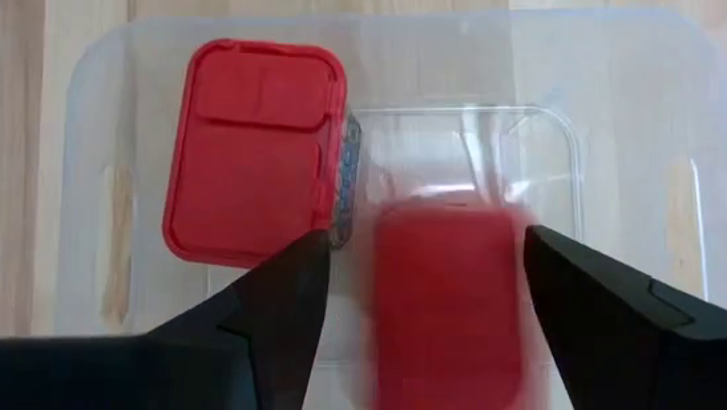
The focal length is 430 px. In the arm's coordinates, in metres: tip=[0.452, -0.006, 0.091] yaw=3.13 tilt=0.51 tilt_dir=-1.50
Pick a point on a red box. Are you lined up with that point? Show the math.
Red box: pixel (451, 297)
Going straight down, the gripper lands at: (422, 243)
Offset right in the image ≈ 0.008 m
Offset up in the image ≈ -0.014 m
Image right, in the arm's axes = (cos(yaw), sin(yaw)) = (cos(3.13), sin(3.13)) = (-1.000, 0.012)
Image up, in the arm's axes = (-sin(yaw), cos(yaw)) = (-0.012, -1.000)
Move = offset right × image right + offset up × image up = 0.008 × (-1.000, 0.012) + (-0.014) × (-0.012, -1.000) = (-0.008, 0.014) m
Goal = tip + move = (0.452, -0.006) + (-0.008, 0.014) = (0.444, 0.008) m
Distance to move = √((-0.008)² + 0.014²) = 0.016 m
Lined up (within 0.02 m)? 0.016 < 0.02, so yes
